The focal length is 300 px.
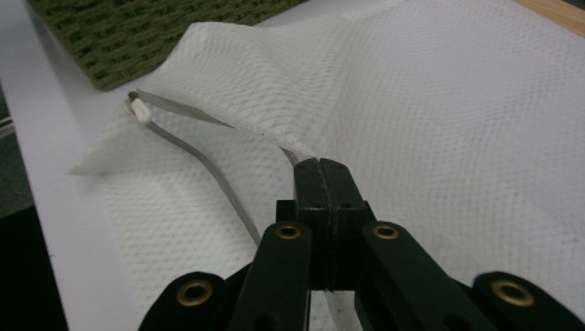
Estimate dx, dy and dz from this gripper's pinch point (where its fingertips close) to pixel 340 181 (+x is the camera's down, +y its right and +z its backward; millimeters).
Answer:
(-1, 7, 16)

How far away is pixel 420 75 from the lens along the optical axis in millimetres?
286

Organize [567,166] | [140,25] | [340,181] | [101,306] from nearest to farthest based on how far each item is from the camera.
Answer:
[340,181]
[101,306]
[567,166]
[140,25]

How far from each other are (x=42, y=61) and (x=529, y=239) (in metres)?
0.48

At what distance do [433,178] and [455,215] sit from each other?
0.03 m

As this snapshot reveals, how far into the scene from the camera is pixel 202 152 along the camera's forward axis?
241 mm

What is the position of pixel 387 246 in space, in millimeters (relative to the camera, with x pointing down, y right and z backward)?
(18, 21, -67)

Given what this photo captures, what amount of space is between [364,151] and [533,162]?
0.13 m

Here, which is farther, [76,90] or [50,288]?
[76,90]

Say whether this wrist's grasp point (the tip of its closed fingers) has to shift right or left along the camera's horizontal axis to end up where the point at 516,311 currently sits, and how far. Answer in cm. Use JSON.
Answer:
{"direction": "right", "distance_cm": 2.9}

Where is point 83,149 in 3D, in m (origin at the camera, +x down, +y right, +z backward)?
(-0.014, -0.183, -0.261)

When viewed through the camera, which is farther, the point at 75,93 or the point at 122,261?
the point at 75,93

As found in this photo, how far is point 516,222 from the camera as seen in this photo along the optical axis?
208 mm

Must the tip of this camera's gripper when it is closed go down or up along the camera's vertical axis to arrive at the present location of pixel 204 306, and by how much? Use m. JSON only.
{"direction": "down", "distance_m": 0.019}

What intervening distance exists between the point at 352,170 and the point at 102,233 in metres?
0.19

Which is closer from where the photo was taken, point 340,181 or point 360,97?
point 340,181

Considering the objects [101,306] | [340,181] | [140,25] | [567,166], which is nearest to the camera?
[340,181]

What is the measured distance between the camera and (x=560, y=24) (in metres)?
0.34

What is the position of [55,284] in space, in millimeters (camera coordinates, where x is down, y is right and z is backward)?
(88, -174, -219)

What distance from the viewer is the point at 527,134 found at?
245mm

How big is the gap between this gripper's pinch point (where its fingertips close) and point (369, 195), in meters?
0.12

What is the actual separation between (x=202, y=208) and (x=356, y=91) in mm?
170

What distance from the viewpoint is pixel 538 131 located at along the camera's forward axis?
0.805ft

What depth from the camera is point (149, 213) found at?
8.91 inches

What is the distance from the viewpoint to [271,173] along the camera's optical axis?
0.755 feet

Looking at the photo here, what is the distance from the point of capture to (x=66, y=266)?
20.9cm

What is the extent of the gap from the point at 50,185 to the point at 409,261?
28.8 centimetres
